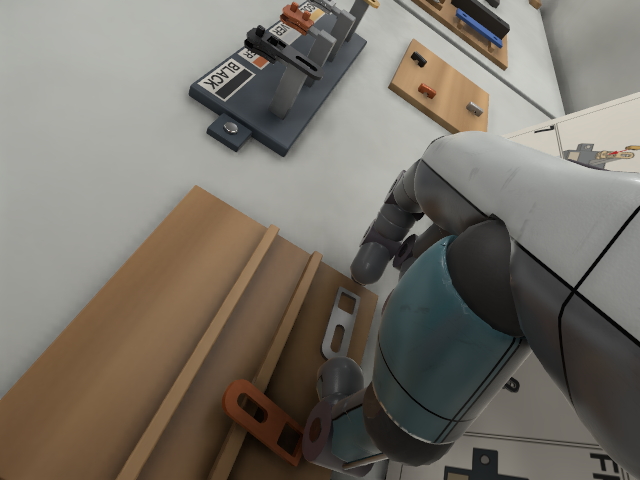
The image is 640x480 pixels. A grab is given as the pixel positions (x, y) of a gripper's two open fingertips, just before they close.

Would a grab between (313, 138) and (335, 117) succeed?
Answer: No

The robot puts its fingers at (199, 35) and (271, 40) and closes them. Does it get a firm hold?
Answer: No

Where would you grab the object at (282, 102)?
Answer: [[263, 96], [282, 72]]

